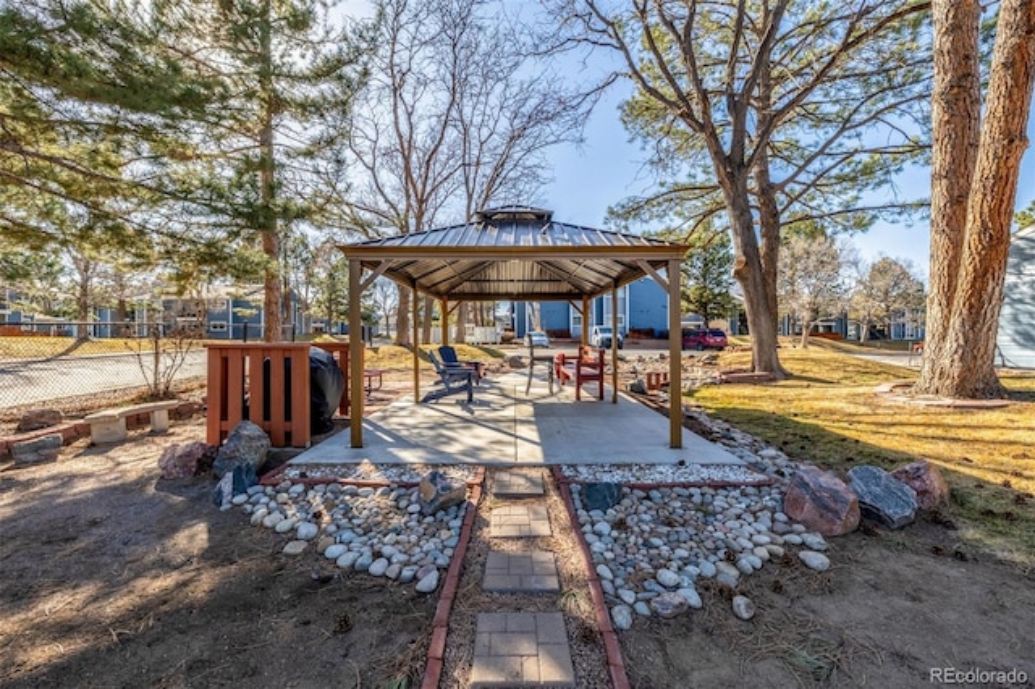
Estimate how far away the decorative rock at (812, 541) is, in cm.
298.2
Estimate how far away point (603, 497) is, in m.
3.459
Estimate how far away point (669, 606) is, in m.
2.361
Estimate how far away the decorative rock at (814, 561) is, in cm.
278.1
